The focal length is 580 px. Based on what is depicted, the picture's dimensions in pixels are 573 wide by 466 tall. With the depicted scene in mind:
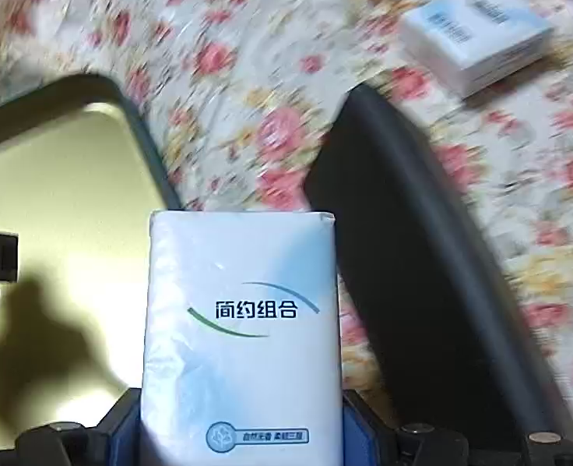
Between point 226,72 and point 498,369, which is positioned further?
point 226,72

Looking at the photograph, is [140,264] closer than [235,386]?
No

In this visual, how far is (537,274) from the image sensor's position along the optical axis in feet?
0.75

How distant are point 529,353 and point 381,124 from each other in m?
0.09

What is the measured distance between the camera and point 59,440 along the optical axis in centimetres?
8.5

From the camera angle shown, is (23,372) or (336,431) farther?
(23,372)

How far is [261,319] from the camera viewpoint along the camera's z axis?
0.415ft

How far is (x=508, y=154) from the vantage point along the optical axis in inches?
10.31

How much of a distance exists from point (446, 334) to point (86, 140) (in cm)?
28.6

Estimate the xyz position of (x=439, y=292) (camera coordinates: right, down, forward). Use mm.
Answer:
(50, 19, 185)

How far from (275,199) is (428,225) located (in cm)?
10.1

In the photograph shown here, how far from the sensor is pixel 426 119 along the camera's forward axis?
0.906ft

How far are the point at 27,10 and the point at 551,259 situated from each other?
0.42 m

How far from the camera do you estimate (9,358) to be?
0.30 m

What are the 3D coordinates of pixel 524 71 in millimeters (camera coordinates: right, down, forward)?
(130, -88, 290)

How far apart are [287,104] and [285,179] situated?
0.04 metres

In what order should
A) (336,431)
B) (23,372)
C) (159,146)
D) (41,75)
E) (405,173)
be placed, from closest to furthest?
(336,431), (405,173), (23,372), (159,146), (41,75)

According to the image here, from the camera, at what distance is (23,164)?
371 millimetres

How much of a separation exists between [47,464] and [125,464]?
0.093 feet

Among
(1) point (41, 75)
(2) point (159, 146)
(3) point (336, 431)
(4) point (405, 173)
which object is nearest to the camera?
(3) point (336, 431)

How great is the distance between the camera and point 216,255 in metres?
0.13

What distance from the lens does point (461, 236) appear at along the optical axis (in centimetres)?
18.2

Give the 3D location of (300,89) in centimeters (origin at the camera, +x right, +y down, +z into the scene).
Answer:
(0.8, -7.4, 29.5)
